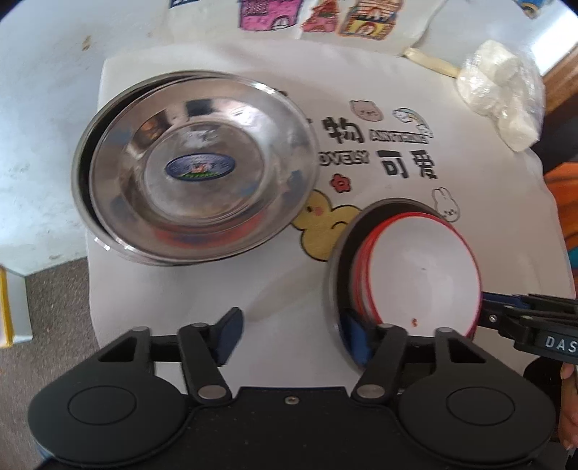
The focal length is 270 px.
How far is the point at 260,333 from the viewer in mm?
171

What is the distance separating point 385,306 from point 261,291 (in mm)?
82

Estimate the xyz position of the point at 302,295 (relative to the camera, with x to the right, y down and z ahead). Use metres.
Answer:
(0.008, 0.032, 0.186)

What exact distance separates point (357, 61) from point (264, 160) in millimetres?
237

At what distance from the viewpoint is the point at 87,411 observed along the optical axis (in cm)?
4.1

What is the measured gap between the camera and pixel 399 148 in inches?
10.19

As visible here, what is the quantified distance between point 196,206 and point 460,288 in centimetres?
18.0

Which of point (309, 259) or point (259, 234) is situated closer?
point (259, 234)

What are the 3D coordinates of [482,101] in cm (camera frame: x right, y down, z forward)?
(33.0, -25.7, 32.9)

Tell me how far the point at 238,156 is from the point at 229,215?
0.052 metres

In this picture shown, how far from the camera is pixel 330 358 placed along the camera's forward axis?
0.584 feet

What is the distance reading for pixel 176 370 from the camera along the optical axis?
14.5 centimetres

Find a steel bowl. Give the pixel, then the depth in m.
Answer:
(333,274), 0.143 m

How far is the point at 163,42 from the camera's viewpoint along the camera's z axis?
0.711ft

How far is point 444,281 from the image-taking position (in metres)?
0.150

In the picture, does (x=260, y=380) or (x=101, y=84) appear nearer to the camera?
(x=260, y=380)

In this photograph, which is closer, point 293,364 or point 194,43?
point 293,364

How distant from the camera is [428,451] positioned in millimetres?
38
